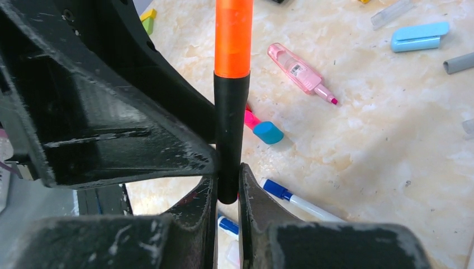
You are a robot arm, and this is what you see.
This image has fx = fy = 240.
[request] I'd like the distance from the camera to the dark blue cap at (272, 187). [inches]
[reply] 10.3 in.
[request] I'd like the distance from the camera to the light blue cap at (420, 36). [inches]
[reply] 9.2 in.
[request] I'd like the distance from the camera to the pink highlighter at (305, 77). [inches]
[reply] 11.4 in.
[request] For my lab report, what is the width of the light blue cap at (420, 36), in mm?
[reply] 24 mm.
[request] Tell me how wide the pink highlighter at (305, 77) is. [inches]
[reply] 1.0 in.
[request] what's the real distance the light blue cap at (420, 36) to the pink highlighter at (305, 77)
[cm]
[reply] 11.6 cm.
